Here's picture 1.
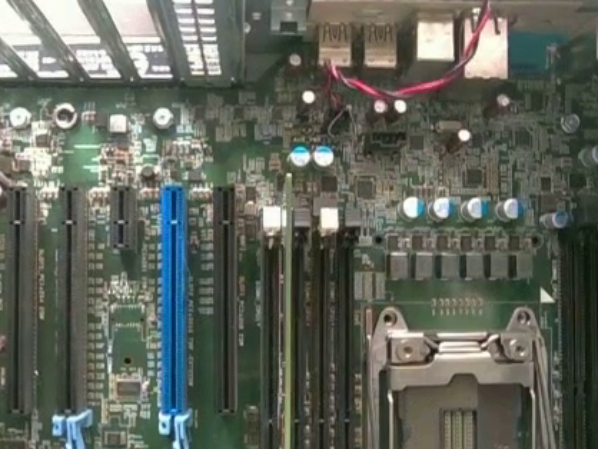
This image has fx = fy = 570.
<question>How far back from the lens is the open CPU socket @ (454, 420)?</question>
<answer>22.7 centimetres</answer>
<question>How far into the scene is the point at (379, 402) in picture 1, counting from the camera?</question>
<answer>22.5 centimetres</answer>
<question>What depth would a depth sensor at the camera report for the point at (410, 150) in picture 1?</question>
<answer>24.1 centimetres</answer>
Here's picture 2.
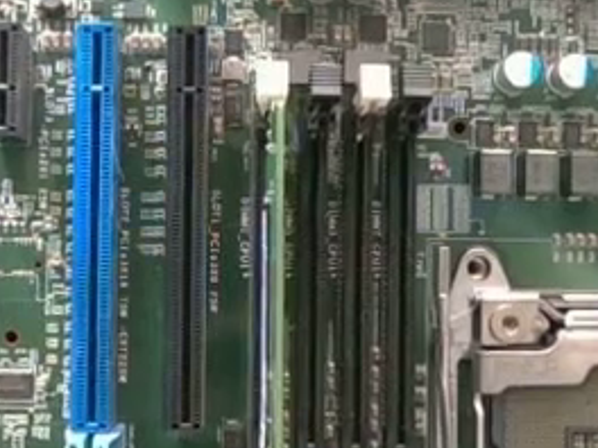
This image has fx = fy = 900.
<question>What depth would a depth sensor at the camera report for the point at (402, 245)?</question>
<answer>20.6 centimetres</answer>
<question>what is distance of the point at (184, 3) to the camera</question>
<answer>20.6 centimetres</answer>
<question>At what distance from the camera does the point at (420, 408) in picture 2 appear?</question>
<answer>20.5 centimetres</answer>
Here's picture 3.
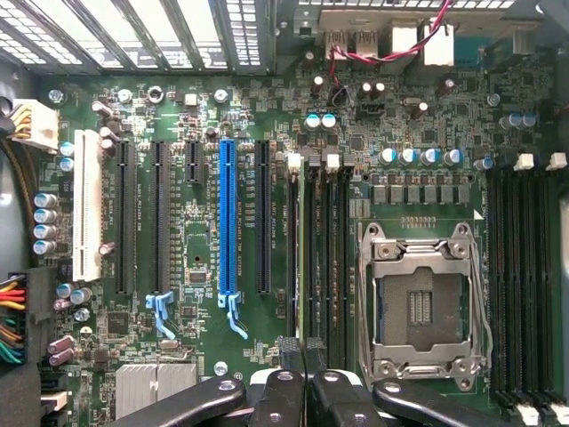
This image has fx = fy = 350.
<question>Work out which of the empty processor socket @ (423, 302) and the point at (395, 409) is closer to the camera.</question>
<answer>the point at (395, 409)</answer>
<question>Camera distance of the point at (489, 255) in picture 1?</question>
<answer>23.4 centimetres</answer>
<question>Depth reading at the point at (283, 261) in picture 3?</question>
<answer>21.2 centimetres</answer>
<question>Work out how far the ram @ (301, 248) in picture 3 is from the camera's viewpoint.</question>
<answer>20.8 centimetres</answer>
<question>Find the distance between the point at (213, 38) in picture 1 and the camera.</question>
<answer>19.2 centimetres</answer>
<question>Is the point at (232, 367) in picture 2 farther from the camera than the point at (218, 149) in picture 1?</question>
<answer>no</answer>
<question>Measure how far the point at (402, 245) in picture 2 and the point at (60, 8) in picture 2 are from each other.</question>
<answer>9.5 centimetres</answer>
